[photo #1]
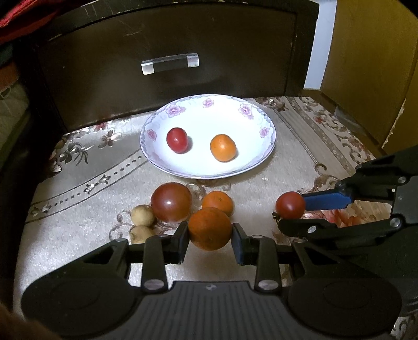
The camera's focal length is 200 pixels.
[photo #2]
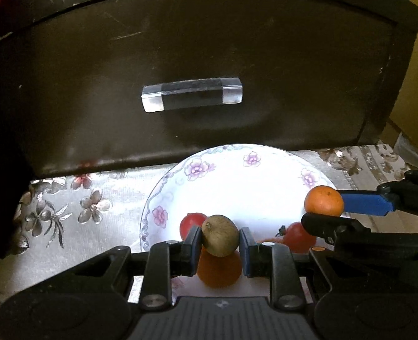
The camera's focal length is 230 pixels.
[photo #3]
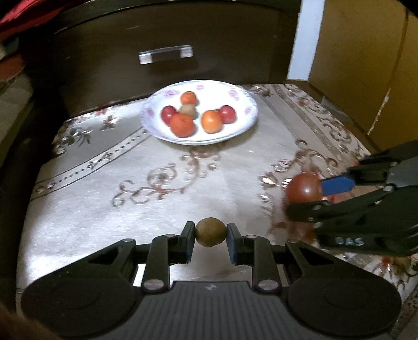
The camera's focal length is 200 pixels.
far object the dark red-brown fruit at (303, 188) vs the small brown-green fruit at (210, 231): the dark red-brown fruit
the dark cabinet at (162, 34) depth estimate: 0.25 m
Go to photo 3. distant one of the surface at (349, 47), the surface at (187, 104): the surface at (349, 47)
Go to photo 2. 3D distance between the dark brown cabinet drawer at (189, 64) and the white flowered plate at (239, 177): 0.12 m
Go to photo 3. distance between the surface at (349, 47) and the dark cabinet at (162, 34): 0.76 m
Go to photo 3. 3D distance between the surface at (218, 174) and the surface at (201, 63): 0.23 m
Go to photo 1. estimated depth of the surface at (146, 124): 0.26 m
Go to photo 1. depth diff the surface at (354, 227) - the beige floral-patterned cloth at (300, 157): -0.16 m
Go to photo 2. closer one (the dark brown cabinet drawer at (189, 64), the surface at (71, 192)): the dark brown cabinet drawer at (189, 64)
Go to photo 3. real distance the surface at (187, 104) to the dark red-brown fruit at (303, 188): 0.21 m
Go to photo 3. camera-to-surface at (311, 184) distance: 0.16 m
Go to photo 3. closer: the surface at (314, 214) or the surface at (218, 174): the surface at (314, 214)
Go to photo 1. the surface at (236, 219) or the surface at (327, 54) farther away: the surface at (327, 54)
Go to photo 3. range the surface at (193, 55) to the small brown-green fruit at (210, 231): 0.31 m
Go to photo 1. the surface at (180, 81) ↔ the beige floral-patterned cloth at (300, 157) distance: 0.23 m
